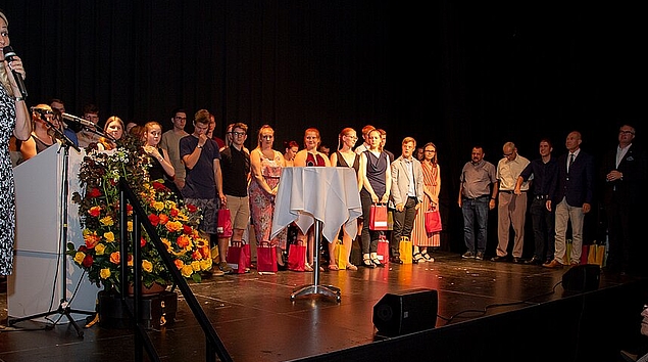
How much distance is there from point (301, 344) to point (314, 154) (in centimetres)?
370

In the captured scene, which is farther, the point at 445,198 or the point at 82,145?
the point at 445,198

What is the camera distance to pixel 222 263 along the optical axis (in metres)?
6.73

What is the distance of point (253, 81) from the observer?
939 centimetres

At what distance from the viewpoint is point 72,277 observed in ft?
13.9

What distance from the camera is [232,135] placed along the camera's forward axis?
7.02 meters

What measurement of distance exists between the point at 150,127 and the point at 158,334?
244cm

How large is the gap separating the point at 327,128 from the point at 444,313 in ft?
19.7

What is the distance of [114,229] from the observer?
13.4 ft

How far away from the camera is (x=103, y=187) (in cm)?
416

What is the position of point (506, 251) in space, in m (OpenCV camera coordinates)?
(2.44, 0.93, 9.01)

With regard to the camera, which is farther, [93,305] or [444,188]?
[444,188]

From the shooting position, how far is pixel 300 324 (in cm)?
427

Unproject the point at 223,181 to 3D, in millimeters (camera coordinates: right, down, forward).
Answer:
(-1029, 5, 6920)

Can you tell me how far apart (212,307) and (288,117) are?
5370mm

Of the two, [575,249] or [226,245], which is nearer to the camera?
[226,245]

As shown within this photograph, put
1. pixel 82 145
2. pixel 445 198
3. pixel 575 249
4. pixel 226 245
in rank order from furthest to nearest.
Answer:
1. pixel 445 198
2. pixel 575 249
3. pixel 226 245
4. pixel 82 145

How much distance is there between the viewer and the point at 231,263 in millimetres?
6904

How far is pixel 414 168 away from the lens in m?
8.14

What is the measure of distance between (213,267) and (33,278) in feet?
9.01

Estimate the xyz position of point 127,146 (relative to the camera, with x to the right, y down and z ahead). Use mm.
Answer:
(-1215, -211, 4142)

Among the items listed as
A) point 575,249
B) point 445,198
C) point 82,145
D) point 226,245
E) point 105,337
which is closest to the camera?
point 105,337

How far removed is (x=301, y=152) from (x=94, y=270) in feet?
11.4
